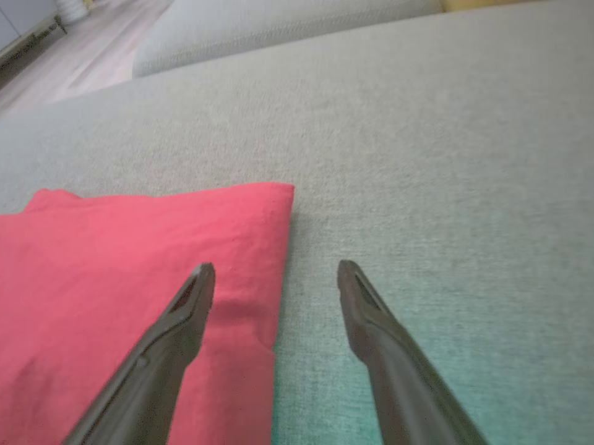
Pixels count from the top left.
* **range to the cloth at (x=91, y=290):** 5.1 inches
* **the spot at pixel (x=531, y=368) distance from viewpoint:** 4.5 inches
* **camera range to the spot at pixel (x=319, y=142):** 8.1 inches
* **d_depth(the spot at pixel (x=395, y=28), the spot at pixel (x=339, y=416)):** 7.7 inches
* **the spot at pixel (x=486, y=379) camera range:** 4.5 inches
* **the spot at pixel (x=236, y=24) observed depth:** 20.5 inches
* **estimated depth of the spot at pixel (x=246, y=93):** 10.7 inches
